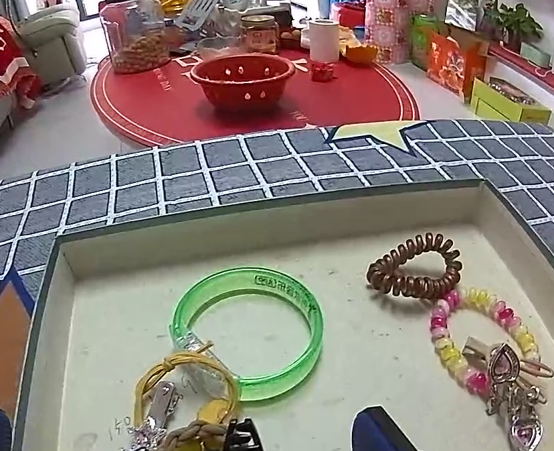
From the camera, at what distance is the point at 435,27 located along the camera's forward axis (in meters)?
2.124

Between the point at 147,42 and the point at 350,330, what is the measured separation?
3.116 ft

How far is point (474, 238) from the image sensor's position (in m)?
0.273

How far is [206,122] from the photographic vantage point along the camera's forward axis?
2.262 feet

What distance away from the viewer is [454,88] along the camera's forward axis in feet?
6.675

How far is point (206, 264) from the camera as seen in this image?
0.805ft

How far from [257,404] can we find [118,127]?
64.5cm

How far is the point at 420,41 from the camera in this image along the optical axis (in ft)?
7.349

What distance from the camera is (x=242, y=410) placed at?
0.563 feet

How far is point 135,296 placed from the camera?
22.6cm

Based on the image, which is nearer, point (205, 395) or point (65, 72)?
point (205, 395)

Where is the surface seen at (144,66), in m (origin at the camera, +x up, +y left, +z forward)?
(0.417, 0.315, 0.964)

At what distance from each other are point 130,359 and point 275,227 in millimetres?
114

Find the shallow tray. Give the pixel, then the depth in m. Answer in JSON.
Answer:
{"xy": [37, 368], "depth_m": 0.158}

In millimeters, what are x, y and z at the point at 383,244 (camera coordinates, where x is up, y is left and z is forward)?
(-11, -69, 261)

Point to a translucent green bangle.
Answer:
[249, 332]

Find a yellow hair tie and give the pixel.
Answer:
(187, 389)

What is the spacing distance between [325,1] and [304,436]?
344.4 cm

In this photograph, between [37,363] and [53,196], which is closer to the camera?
[37,363]

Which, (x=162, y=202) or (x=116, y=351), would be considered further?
(x=162, y=202)
